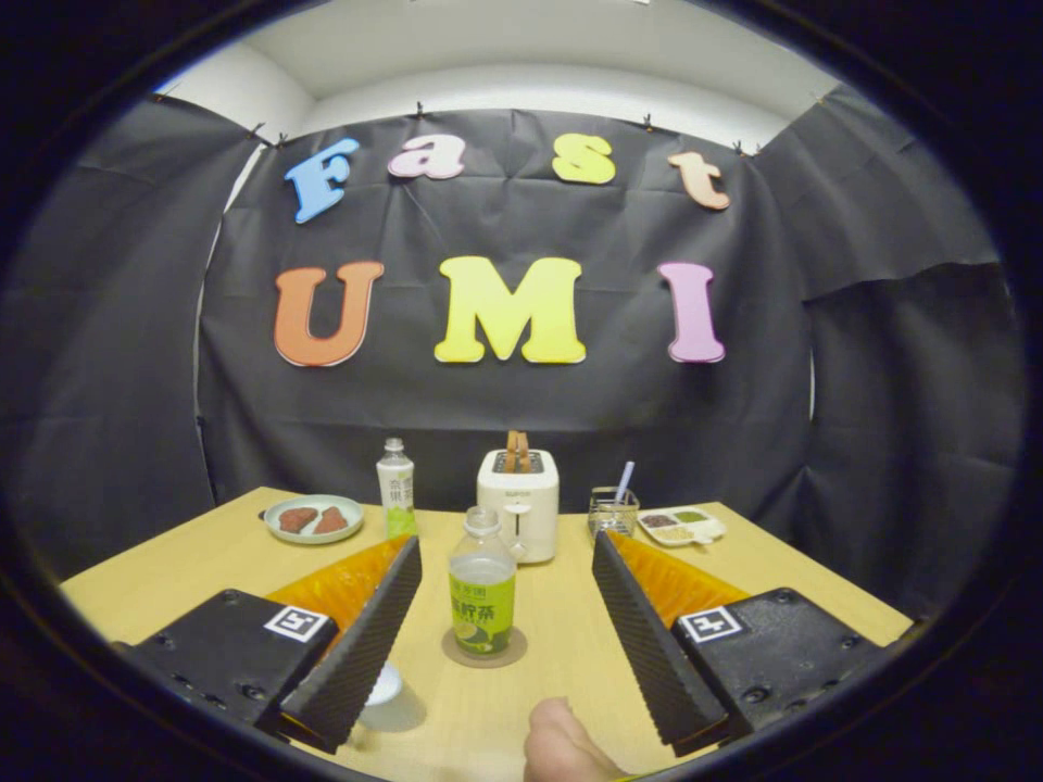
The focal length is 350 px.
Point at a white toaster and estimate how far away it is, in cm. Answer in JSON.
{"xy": [519, 492], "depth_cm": 46.1}
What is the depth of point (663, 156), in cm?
76.6
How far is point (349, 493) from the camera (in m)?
0.736
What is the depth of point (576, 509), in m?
0.765
